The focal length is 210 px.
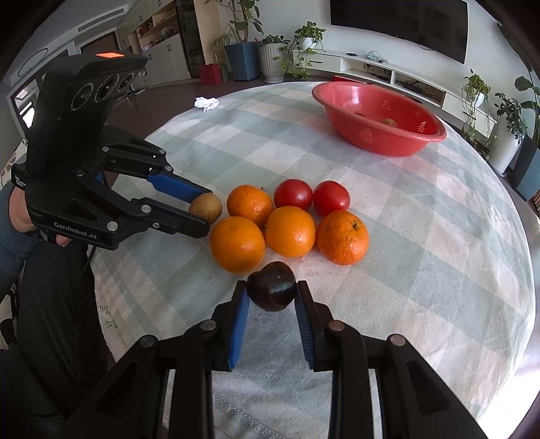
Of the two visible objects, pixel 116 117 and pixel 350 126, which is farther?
pixel 116 117

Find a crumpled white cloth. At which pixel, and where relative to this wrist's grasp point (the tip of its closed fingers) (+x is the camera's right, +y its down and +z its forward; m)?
[207, 102], offset (-0.125, -0.293, 0.200)

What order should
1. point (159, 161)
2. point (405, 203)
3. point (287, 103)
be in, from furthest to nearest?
point (287, 103)
point (405, 203)
point (159, 161)

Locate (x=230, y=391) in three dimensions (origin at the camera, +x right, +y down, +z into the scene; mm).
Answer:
(-25, 96, 99)

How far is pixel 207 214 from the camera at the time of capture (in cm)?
15.1

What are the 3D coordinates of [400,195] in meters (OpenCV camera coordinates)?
(0.136, -0.041, 0.183)

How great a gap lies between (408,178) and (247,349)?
0.780 ft

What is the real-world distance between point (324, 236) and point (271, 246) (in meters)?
0.04

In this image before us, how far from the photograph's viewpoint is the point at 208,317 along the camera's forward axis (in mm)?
131

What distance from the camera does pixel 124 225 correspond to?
102 mm

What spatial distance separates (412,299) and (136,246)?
0.24 m

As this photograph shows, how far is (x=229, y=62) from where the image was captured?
198.0cm

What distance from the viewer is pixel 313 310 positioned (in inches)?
3.41

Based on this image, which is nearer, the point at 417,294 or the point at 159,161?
the point at 417,294

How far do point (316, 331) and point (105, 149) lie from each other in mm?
196

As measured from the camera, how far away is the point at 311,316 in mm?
83

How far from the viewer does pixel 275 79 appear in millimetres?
1836

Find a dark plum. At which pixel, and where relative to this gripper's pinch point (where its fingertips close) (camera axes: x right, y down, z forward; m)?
(272, 285), offset (0.000, -0.009, -0.021)

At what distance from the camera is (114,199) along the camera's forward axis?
0.10m
